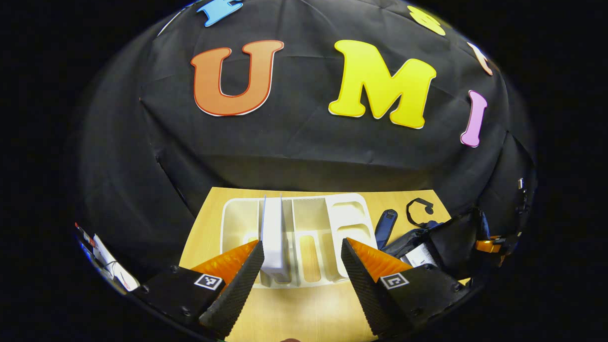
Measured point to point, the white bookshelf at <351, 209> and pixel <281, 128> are 32.2 centimetres apart.
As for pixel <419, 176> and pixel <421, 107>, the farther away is pixel <419, 176>.
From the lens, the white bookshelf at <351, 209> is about 33.2 centimetres away.
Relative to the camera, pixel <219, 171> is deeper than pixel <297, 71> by 20.4 centimetres.
